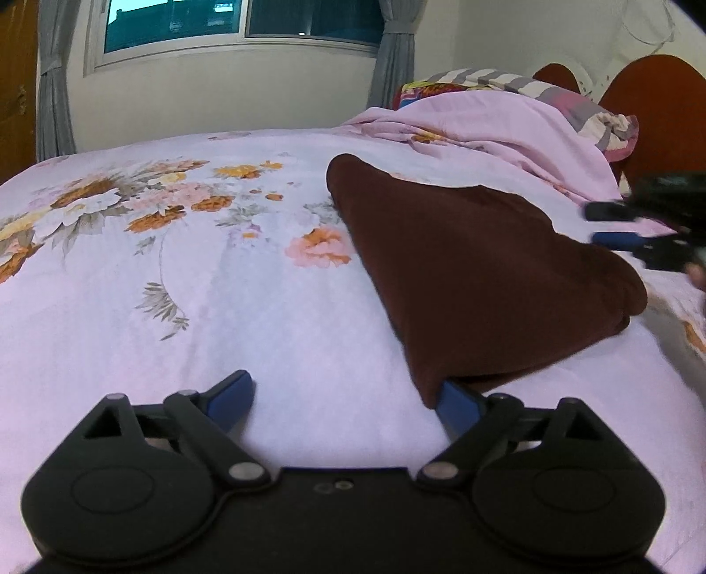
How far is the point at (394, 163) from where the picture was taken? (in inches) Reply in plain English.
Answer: The distance from the camera to the point at (394, 163) is 21.1in.
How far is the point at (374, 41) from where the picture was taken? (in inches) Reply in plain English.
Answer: The distance from the camera to the point at (374, 41) is 54.6in.
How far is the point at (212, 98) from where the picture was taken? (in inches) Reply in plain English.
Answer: The distance from the camera to the point at (212, 98) is 51.3in.
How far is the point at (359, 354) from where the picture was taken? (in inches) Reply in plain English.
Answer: The distance from the camera to the point at (359, 354) is 6.2in.
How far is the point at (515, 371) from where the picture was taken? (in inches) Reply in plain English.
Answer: The distance from the camera to the point at (515, 371) is 5.6in.
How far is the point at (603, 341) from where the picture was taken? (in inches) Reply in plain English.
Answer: The distance from the camera to the point at (603, 341) is 7.0in.
